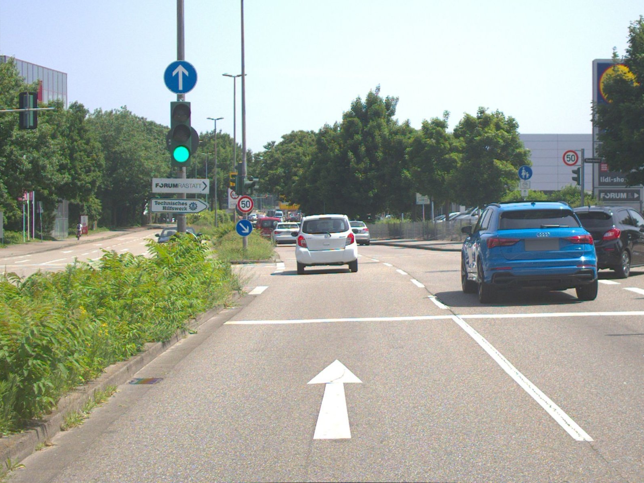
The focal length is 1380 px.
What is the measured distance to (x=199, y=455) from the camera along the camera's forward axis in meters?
8.78

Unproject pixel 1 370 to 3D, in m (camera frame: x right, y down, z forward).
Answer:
(-2.01, 0.80, 8.67)

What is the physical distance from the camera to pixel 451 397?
11193mm

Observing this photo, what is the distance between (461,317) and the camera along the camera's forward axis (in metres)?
19.1

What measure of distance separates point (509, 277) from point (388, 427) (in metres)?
11.6

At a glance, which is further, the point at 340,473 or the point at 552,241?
the point at 552,241

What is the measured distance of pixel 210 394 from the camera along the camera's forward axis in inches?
456

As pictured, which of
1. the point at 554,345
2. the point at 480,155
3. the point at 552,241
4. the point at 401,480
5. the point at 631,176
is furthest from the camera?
the point at 480,155

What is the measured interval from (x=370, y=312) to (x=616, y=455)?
1224 cm

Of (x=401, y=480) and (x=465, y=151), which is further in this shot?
(x=465, y=151)

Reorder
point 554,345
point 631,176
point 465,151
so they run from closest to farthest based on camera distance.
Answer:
point 554,345 < point 631,176 < point 465,151

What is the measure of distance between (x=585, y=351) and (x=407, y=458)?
21.0 ft

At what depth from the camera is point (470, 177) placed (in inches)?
2673

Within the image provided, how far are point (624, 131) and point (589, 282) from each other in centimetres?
2984

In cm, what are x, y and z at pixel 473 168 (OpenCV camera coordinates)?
(735, -353, 6691)

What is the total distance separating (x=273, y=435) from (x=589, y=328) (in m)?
8.60

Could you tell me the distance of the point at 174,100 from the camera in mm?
24358

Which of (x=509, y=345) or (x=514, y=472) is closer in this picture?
(x=514, y=472)

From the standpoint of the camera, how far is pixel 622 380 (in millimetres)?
12207

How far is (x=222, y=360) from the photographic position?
14.2 m

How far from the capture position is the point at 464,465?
328 inches

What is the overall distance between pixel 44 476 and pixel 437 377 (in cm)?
526

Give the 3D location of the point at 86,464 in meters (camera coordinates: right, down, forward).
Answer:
(-1.43, 1.35, 8.43)
